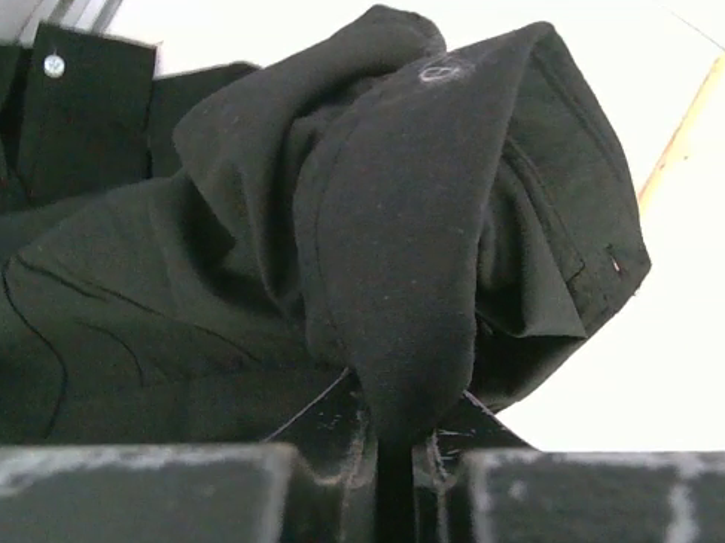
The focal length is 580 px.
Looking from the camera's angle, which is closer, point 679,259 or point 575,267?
point 575,267

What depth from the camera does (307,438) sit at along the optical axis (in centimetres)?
8.2

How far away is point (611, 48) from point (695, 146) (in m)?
0.120

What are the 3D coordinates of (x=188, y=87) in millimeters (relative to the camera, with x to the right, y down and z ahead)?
(-120, -128, 411)

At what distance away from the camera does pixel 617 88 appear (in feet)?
1.630

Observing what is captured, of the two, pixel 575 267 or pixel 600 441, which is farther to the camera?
pixel 600 441

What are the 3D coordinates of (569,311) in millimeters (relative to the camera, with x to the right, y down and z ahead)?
(55, 11, 150)

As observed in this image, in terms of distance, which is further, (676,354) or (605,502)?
(676,354)

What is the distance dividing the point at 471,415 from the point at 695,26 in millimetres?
585

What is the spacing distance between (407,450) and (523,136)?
3.69 inches

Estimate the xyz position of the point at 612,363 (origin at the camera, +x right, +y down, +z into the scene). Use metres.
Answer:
(0.213, 0.079, 0.477)

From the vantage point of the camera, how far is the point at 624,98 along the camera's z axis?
0.497m

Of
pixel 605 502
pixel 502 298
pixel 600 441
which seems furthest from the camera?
pixel 600 441

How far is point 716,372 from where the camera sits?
498 millimetres

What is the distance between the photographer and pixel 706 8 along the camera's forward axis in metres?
0.525

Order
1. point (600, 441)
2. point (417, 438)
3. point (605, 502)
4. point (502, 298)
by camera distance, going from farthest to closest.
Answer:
1. point (600, 441)
2. point (502, 298)
3. point (417, 438)
4. point (605, 502)

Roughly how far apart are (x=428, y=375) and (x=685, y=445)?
49.7 cm

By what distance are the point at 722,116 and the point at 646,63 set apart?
94mm

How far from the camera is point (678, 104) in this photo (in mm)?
509

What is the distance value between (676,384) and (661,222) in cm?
14.4

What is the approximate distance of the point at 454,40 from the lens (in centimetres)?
46.8

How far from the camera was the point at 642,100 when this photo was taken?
501 millimetres

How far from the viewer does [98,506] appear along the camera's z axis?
0.033m
